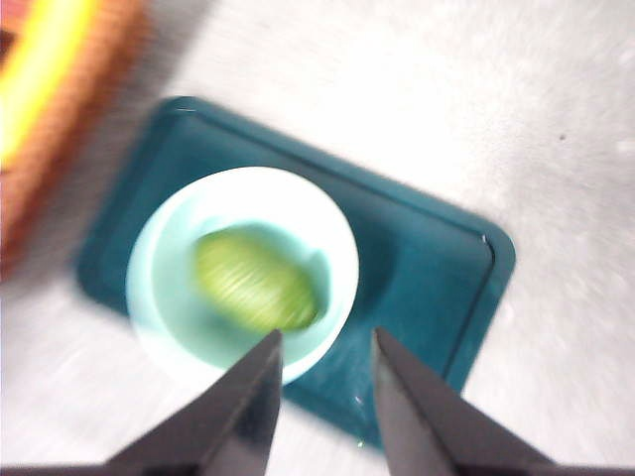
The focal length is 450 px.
How much more forward travel do the fingers need to be level with the avocado at (256, 280)? No need to be exact. -> 4 inches
Check whether the end effector's approach axis comes within 1 inch of the avocado at (256, 280). Answer yes or no. -> no
